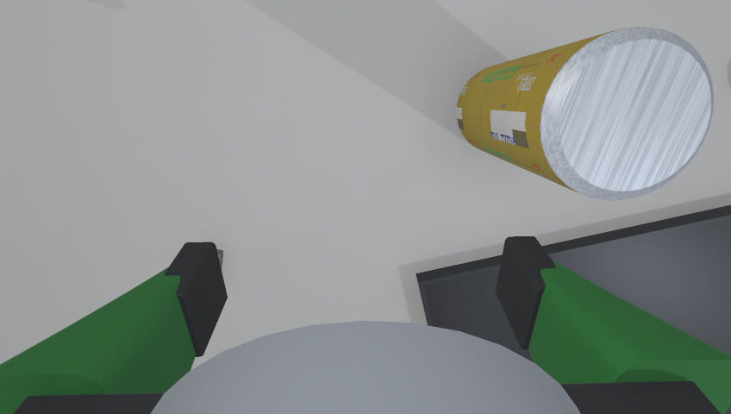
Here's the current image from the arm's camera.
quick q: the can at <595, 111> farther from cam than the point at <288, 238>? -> Nope
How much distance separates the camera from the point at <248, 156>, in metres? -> Roughly 0.259 m from the viewpoint.
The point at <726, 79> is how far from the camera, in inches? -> Looks like 9.6 in.
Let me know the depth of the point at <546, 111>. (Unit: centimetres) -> It's 12.3 cm away.
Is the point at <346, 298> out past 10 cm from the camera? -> Yep
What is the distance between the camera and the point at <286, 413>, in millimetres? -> The depth is 33 mm.
